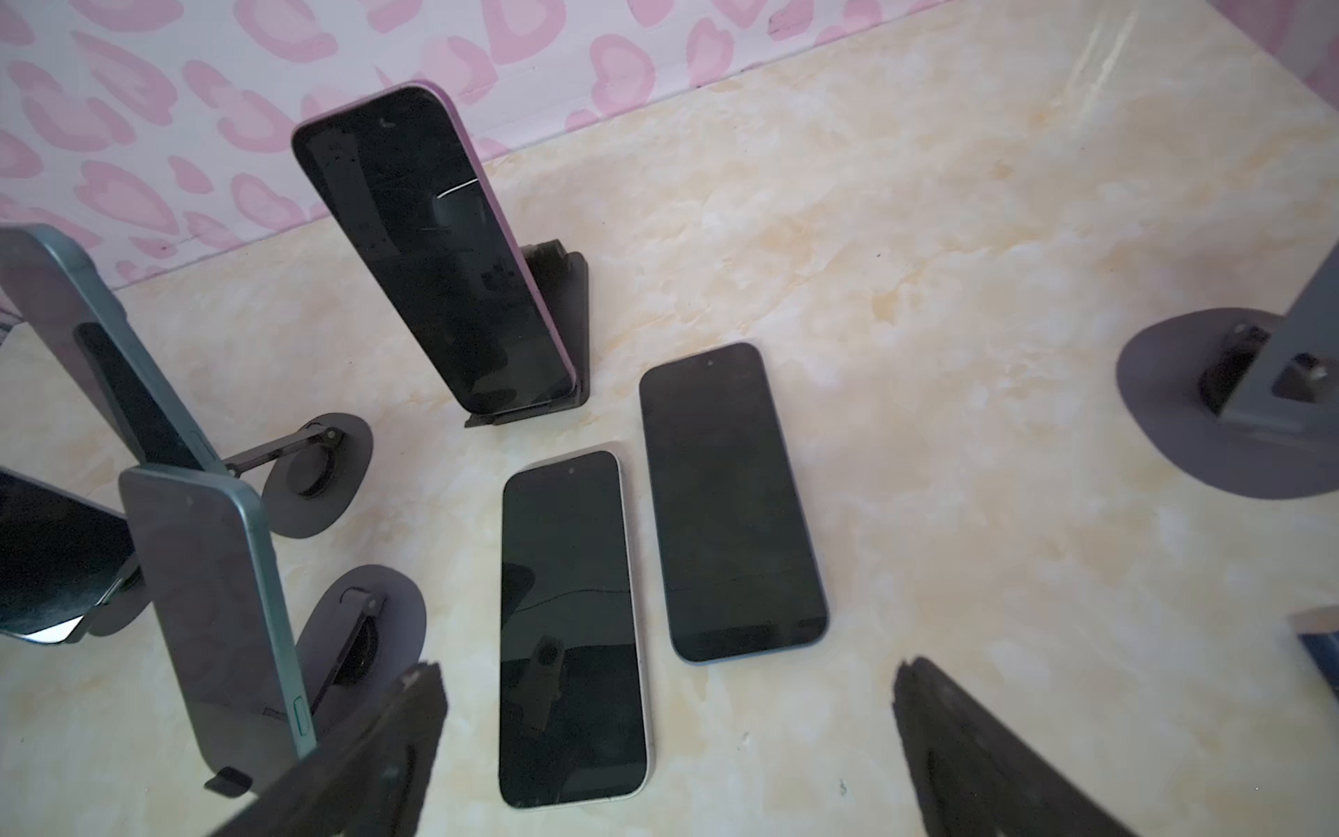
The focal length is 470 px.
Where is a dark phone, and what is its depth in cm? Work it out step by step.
Pixel: (746, 602)
Edges: (697, 355), (755, 653)
Size in pixels = √((755 - 697)² + (653 - 355)²) = 304 px
True size ≈ 14.5 cm
Distance from the camera = focal length · true size / size in pixels = 470 · 14.5 / 304 = 22.4 cm
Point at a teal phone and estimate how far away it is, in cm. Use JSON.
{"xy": [197, 521], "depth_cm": 17.6}
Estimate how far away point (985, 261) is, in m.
0.258
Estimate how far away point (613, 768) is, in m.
0.198
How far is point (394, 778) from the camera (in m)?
0.081
